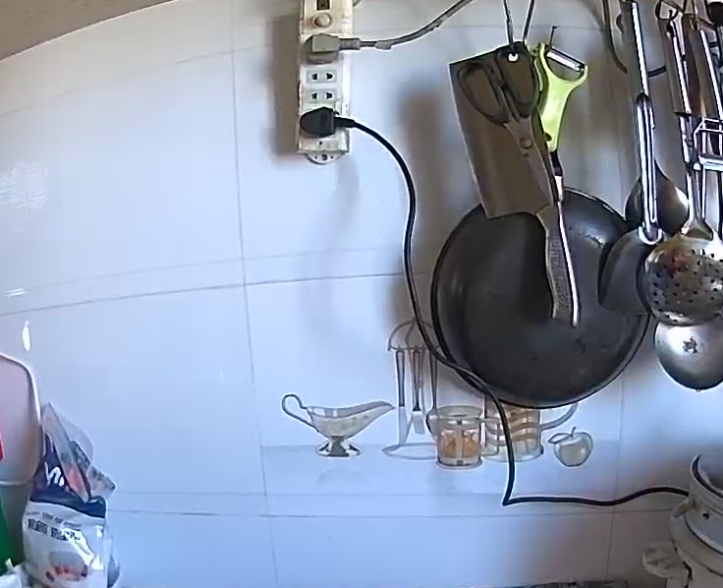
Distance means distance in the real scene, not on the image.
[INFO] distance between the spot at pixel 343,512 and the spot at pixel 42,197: 58.3 cm
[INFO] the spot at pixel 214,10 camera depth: 69.3 cm
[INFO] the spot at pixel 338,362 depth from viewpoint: 70.1 cm
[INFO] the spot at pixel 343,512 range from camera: 71.1 cm
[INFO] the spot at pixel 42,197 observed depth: 74.1 cm
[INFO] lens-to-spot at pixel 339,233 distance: 69.1 cm
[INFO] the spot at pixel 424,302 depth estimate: 68.4 cm
